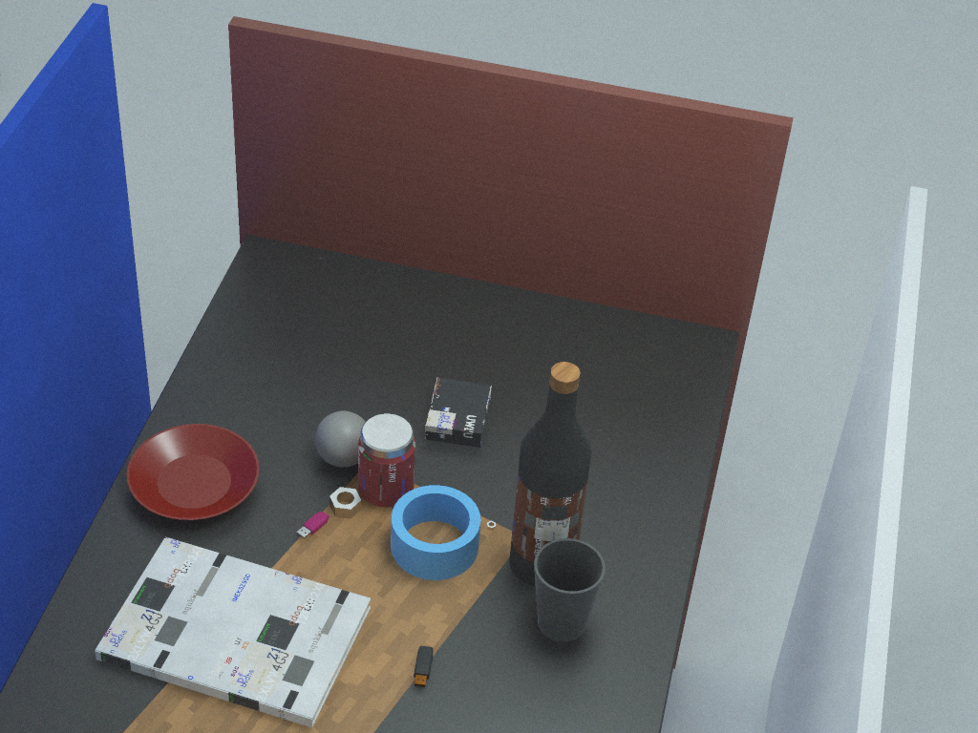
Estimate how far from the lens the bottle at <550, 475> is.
1.84 metres.
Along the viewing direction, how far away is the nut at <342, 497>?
2.04 metres.
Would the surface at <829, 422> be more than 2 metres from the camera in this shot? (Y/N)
Y.
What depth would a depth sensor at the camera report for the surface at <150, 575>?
1.93 metres.
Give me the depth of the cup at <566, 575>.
1.93 metres.
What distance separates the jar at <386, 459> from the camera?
1.99 metres.
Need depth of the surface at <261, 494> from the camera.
2.05 metres.
